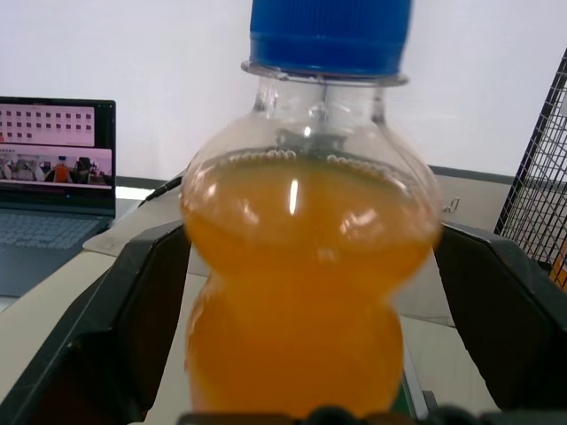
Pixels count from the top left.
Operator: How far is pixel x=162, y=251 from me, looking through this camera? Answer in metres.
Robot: 0.075
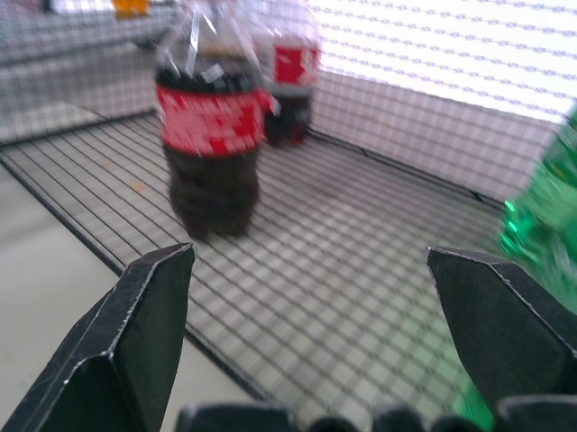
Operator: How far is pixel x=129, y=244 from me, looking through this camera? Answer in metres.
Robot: 0.241
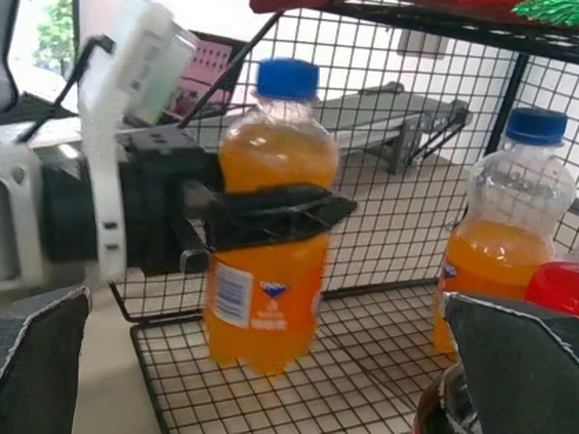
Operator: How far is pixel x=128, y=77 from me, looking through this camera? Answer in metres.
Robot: 0.209
